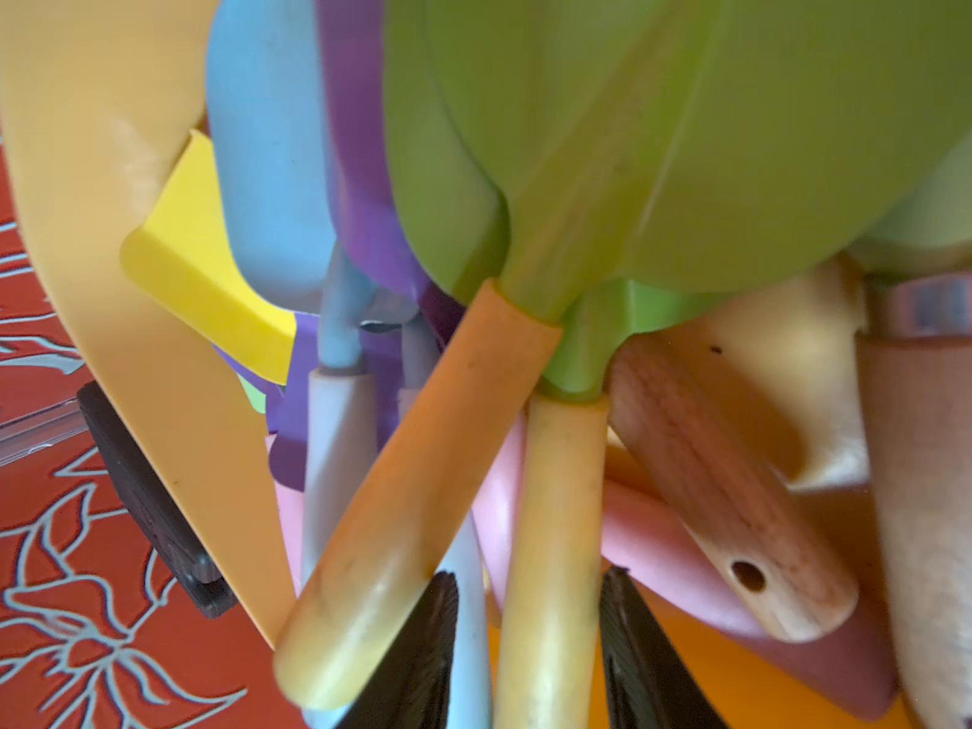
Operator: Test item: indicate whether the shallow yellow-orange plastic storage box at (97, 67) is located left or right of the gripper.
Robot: left
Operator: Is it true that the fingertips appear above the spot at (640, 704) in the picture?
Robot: yep
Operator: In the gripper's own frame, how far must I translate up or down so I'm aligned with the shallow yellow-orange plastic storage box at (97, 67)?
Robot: 104 mm up
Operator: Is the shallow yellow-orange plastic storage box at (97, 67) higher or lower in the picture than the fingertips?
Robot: higher
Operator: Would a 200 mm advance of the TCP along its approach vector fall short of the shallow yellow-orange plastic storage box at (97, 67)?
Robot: nope
